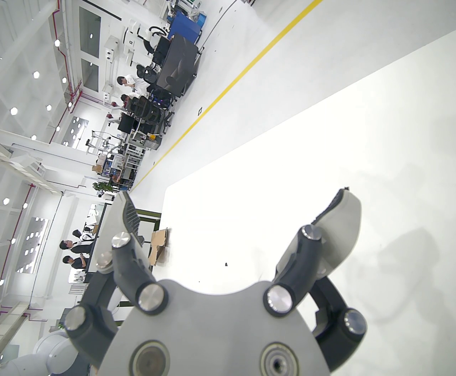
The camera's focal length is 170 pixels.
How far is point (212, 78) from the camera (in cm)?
233.4
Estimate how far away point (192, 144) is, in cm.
223.7
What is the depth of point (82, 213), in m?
5.12
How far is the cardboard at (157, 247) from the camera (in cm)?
69.9
